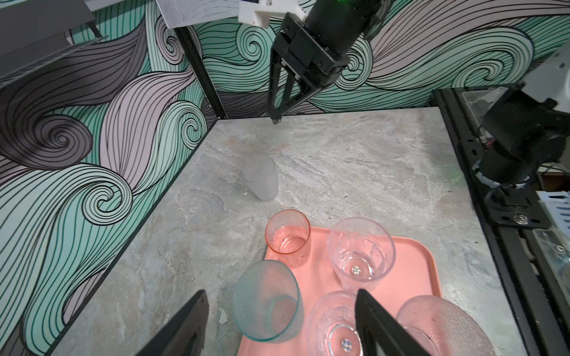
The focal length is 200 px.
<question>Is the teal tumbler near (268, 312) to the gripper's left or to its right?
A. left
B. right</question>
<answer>A</answer>
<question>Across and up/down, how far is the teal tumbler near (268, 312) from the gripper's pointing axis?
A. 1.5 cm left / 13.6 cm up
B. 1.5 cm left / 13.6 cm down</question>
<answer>B</answer>
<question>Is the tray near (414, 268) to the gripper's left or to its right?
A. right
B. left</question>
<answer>A</answer>
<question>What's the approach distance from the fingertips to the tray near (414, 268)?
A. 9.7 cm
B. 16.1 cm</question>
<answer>B</answer>
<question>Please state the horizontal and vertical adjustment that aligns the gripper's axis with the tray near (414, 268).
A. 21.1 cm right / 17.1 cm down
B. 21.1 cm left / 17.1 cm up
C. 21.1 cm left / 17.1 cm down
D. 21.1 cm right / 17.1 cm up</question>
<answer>A</answer>
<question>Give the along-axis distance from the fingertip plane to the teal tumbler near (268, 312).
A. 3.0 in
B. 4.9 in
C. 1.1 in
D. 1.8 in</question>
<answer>A</answer>
